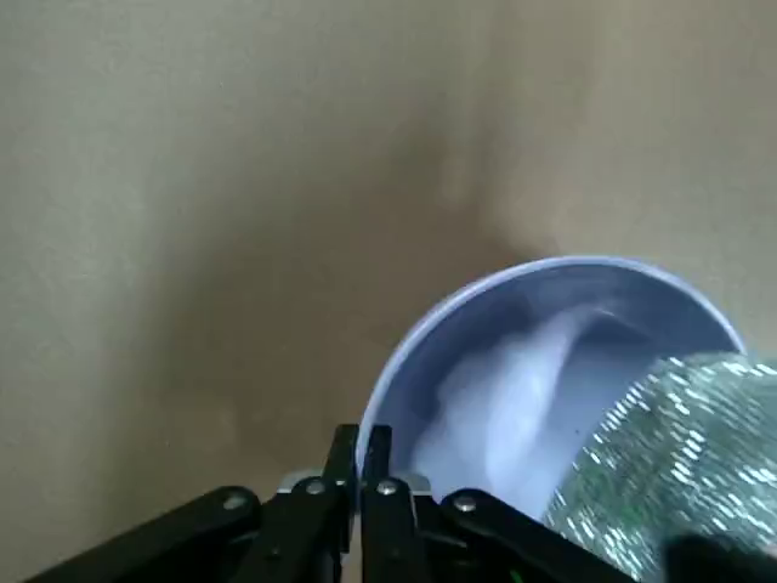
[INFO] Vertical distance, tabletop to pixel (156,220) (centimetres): 0.0
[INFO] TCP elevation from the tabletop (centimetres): 3.5
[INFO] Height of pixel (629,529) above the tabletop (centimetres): 7.2
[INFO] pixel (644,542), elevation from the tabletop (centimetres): 7.6
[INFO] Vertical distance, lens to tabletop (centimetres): 18.0
